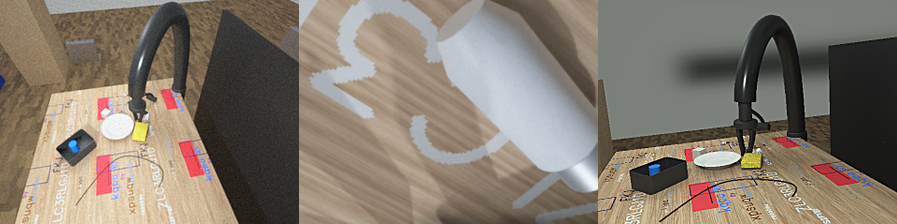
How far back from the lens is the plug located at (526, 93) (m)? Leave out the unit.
0.072
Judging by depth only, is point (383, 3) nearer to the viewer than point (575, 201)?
Yep.
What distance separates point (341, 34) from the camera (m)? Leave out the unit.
0.087
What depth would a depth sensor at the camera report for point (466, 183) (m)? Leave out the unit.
0.111
